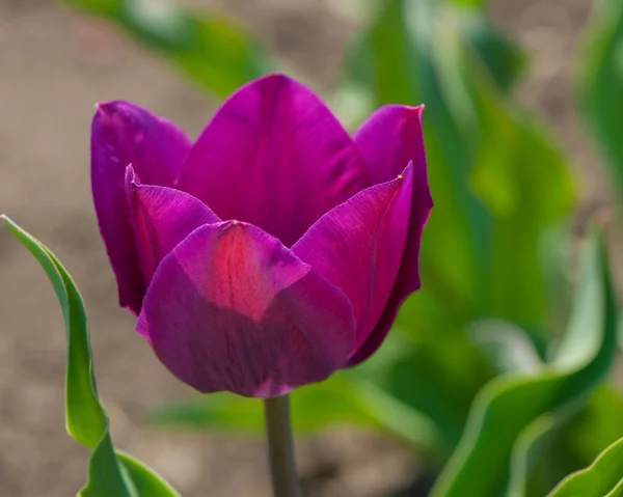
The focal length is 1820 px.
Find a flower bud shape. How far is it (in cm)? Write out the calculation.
Position in the image: (263, 233)
Edge pixels: (101, 227), (418, 240)
Apparent size = √((418 - 101)² + (240 - 227)²) = 317 px
Actual size ≈ 5.8 cm
Distance = focal length × actual size / apparent size = 1820 × 5.8 / 317 = 33.3 cm
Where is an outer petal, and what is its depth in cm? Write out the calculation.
Position in the image: (245, 314)
Edge pixels: (150, 287), (351, 346)
Apparent size = √((351 - 150)² + (346 - 287)²) = 209 px
Actual size ≈ 3.7 cm
Distance = focal length × actual size / apparent size = 1820 × 3.7 / 209 = 32.2 cm
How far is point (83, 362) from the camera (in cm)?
33.0
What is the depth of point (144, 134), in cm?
34.5
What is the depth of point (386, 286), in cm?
33.6
